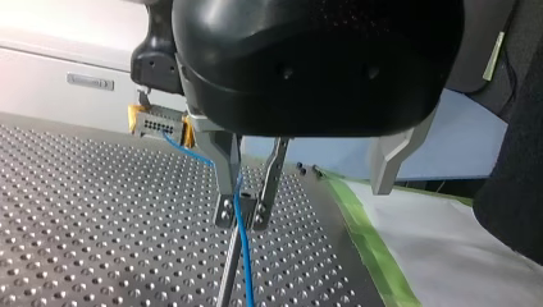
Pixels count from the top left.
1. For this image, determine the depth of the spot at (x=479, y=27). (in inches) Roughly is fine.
Depth: 41 in.
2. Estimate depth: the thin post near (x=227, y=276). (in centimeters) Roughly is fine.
The thin post near (x=227, y=276) sits about 23 cm away.
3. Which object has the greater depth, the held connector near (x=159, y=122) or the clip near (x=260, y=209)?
The held connector is further away.
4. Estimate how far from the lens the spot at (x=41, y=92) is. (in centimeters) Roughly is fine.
Maybe 103 cm.
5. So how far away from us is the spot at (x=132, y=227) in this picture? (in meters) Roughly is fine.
Estimated at 0.39 m.
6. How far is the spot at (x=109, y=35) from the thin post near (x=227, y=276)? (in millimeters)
approx 1063 mm
